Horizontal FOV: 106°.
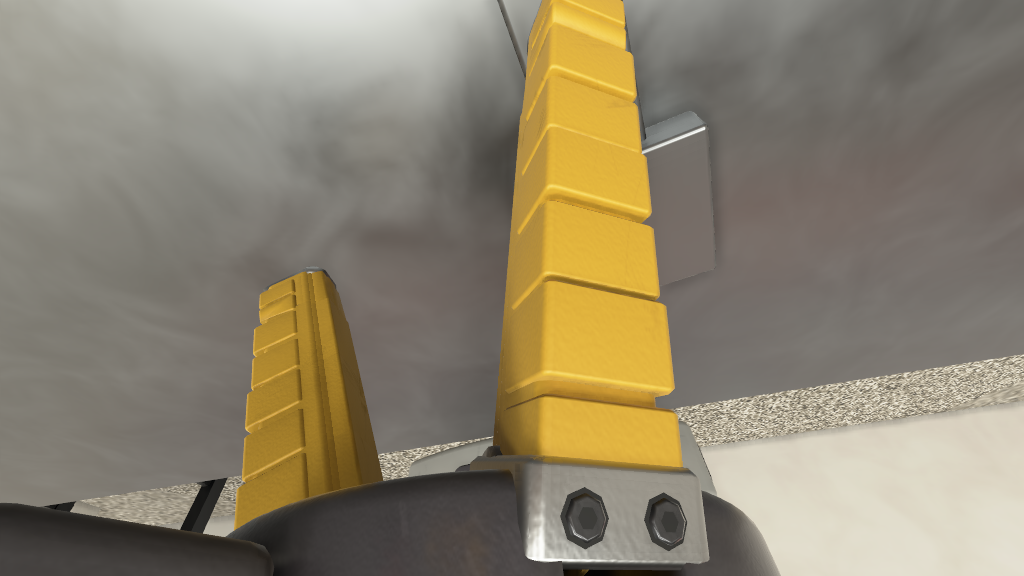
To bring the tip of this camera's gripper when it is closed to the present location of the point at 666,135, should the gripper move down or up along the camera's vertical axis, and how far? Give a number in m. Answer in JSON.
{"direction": "up", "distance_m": 0.040}

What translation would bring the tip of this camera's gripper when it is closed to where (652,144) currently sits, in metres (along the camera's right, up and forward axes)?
(0.060, 0.036, 0.003)

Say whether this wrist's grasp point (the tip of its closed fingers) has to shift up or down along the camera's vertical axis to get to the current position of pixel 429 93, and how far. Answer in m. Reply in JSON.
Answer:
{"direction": "up", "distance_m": 0.054}

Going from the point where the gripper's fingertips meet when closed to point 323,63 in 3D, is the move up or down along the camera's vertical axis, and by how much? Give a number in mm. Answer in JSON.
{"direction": "up", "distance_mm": 60}

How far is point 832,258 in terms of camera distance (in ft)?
0.68

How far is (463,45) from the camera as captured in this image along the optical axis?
0.13 m

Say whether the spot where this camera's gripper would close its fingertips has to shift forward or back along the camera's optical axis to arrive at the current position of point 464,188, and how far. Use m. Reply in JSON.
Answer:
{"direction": "forward", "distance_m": 0.027}

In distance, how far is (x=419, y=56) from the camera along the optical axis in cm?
13.2

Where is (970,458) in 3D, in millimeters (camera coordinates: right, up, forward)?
(2439, -907, 2078)

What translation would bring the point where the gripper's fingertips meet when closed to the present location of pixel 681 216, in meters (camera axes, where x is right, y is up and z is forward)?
(0.080, 0.014, 0.024)

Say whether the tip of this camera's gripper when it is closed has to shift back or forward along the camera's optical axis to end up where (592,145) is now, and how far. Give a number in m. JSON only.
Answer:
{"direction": "back", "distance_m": 0.081}

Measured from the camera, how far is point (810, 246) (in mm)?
201

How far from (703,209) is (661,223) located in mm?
17

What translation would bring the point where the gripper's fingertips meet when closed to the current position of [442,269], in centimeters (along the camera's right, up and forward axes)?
(-2.6, -0.7, 5.7)

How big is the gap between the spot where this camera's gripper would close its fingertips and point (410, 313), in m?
0.10

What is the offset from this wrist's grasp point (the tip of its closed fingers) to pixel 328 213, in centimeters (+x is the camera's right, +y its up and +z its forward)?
(-7.2, 1.7, 3.2)

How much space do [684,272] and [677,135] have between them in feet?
0.23

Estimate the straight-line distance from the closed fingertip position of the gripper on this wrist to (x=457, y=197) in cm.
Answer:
4.1

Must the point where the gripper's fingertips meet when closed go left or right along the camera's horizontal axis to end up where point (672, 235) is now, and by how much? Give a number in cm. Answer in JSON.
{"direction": "right", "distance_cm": 7.9}

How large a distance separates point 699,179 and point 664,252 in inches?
1.42
